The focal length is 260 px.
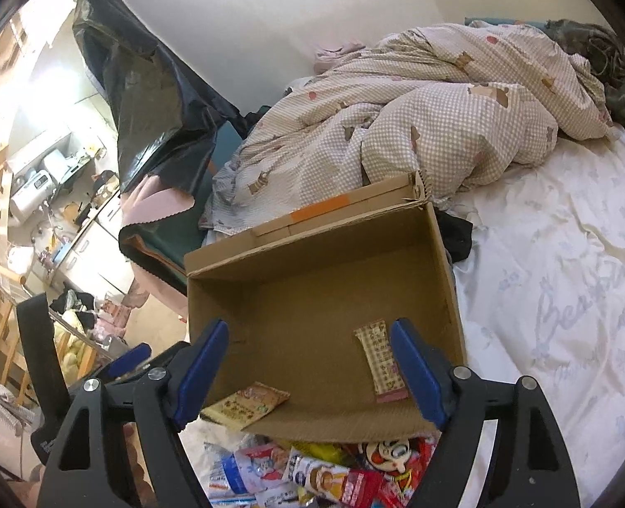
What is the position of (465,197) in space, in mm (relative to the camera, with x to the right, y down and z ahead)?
(250, -92, 355)

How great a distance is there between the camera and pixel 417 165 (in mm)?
346

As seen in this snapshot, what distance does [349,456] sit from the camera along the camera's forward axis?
0.176 meters

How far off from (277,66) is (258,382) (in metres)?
1.609

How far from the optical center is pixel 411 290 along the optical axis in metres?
0.272

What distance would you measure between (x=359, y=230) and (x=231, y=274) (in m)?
0.166

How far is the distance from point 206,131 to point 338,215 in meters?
0.572

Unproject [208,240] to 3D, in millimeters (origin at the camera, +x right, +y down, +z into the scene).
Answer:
(-290, -37, 670)

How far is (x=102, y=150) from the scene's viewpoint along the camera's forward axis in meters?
2.092

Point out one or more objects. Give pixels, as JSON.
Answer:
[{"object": "bedsheet", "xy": [568, 323]}]

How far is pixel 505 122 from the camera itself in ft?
0.832

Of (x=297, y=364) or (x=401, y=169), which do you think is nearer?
(x=297, y=364)

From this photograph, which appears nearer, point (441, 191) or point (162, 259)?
point (441, 191)

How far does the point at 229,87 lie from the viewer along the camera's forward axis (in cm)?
131.7

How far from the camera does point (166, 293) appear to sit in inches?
25.55

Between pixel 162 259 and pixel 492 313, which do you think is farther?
pixel 162 259

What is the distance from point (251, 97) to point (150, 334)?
1.759 meters

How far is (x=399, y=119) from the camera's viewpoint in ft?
1.199
